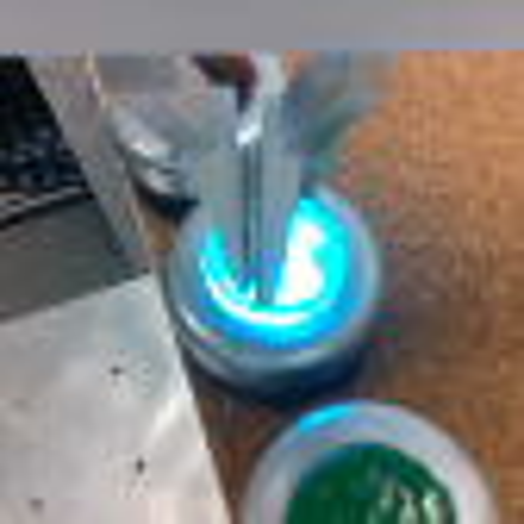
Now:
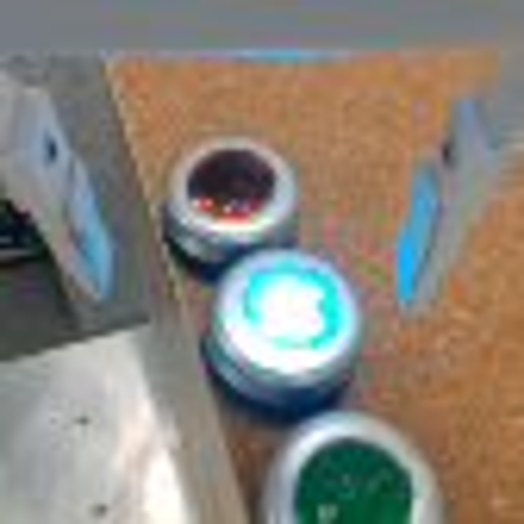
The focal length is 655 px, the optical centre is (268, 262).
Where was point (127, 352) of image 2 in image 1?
[158, 295]
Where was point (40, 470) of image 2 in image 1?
[74, 424]
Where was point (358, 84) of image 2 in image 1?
out of view
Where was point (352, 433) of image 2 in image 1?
[366, 437]
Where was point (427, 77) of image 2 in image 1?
out of view
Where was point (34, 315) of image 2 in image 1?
[84, 255]
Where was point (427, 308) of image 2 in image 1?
[478, 243]
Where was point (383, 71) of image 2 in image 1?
out of view
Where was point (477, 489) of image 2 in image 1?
out of view
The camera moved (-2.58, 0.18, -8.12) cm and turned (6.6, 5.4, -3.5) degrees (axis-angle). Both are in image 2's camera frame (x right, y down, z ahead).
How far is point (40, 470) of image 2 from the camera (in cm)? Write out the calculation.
Same point in image 1: (74, 424)
Lens distortion: small
With the camera's turn undone = (74, 424) rotated by (-6.6, -5.4, 3.5) degrees = (-17, 499)
Shift in x = -17 - 40 = -57 px
Pixels from centre = -17 - 268 = -285 px
Depth = (focal length * move right - pixels from centre * move ahead) / shift = (655 * (-2.58) - (-285) * (-8.12)) / (-57) = (-1689.9 - 2314.2) / (-57) = -4004.1 / (-57) = 70.2 cm
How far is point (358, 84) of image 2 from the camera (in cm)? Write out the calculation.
Same point in image 1: out of view, so can't triangulate
Depth ≈ 41.8 cm
